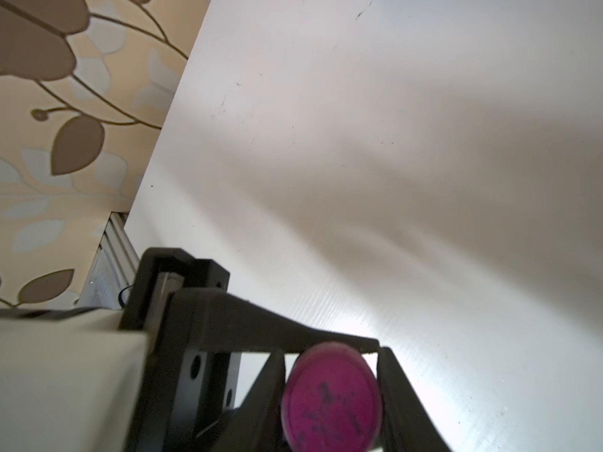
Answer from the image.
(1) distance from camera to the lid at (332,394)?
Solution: 7.0cm
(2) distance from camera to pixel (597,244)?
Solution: 12.7cm
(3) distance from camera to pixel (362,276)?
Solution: 20.8cm
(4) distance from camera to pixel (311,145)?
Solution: 25.6cm
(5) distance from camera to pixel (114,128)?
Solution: 48.5cm
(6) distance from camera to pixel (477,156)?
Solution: 16.7cm
